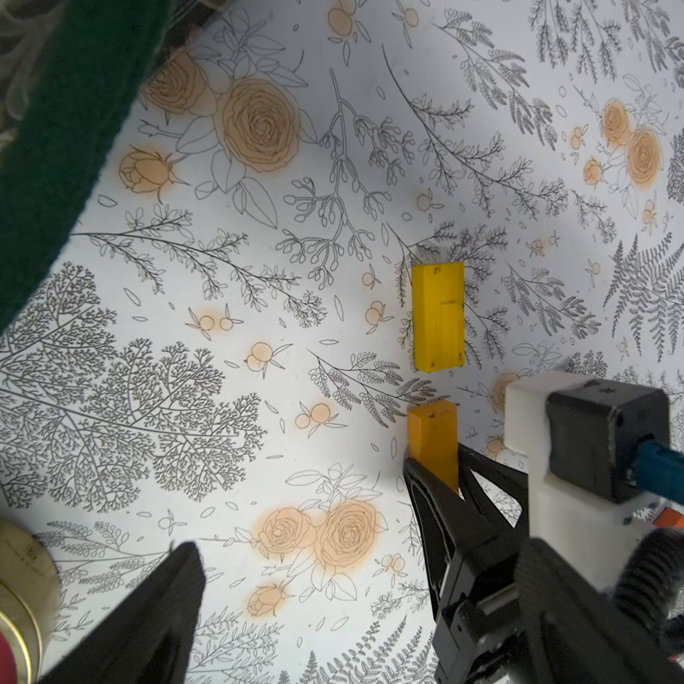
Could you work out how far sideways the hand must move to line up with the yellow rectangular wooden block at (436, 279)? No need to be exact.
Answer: 0.05 metres to the right, more or less.
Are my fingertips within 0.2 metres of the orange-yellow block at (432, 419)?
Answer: Yes.
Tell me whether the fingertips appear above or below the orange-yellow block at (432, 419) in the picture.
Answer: In the picture, the fingertips are below the orange-yellow block at (432, 419).
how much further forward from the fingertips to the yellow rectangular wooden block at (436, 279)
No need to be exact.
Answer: Still 0.15 metres.
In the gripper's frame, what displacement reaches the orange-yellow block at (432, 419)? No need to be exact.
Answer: Move the gripper 0.05 metres to the right, 0.06 metres down and 0.13 metres forward.
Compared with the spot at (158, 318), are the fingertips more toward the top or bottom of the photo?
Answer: The fingertips are closer to the bottom edge than the spot at (158, 318).
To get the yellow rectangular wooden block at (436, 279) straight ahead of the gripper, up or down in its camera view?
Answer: Up, toward the yellow rectangular wooden block at (436, 279).
